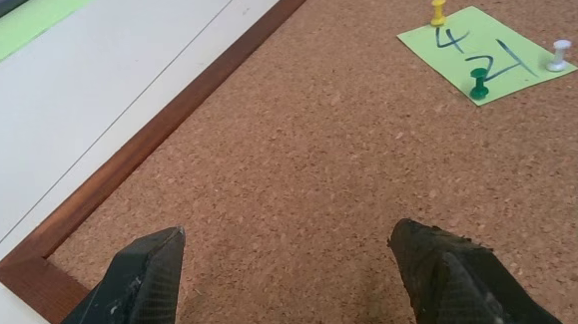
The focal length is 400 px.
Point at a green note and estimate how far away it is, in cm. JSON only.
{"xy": [483, 51], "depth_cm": 20.1}
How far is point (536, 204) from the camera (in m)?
0.14
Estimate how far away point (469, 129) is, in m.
0.17
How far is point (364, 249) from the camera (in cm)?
14.5
